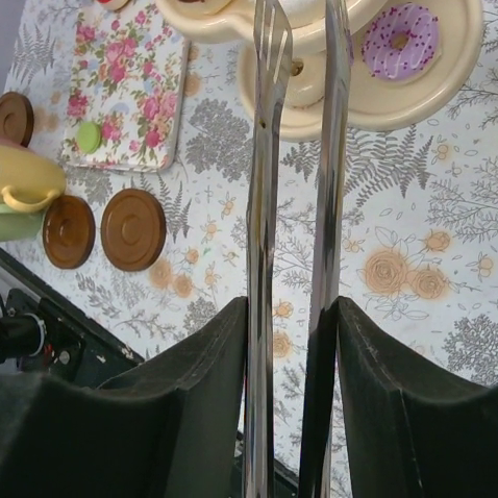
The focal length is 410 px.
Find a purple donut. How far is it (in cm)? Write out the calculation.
Location: (401, 44)
Endpoints: (364, 42), (438, 42)
Span in the image = 438 - 364 = 74 px
Physical span ~ 6.4 cm
Depth = focal length * physical span / span in the image = 410 * 6.4 / 74 = 35.5 cm
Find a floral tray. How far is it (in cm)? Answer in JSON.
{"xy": [130, 55], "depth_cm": 55.0}
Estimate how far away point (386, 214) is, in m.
0.392
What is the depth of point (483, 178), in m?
0.353
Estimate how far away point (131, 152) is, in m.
0.547
